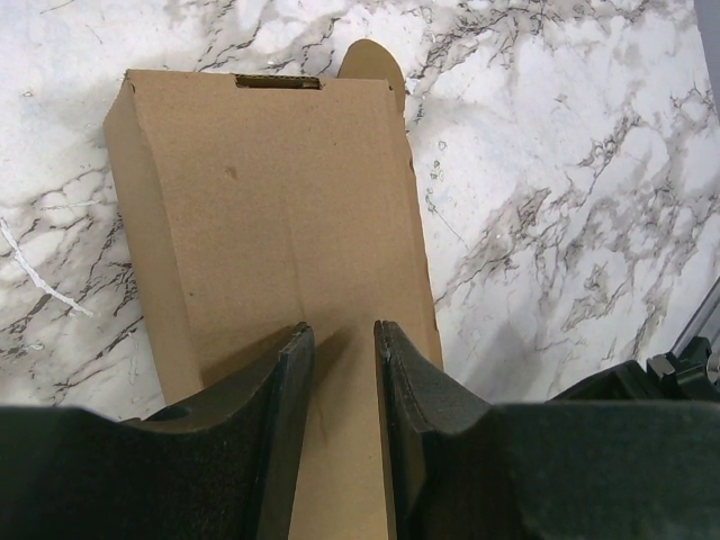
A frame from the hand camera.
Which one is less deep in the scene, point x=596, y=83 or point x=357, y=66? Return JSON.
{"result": "point x=357, y=66"}

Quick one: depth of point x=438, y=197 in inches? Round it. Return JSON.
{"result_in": 10}

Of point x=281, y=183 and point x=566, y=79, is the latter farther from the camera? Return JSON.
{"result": true}

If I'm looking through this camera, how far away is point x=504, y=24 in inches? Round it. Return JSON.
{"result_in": 11}

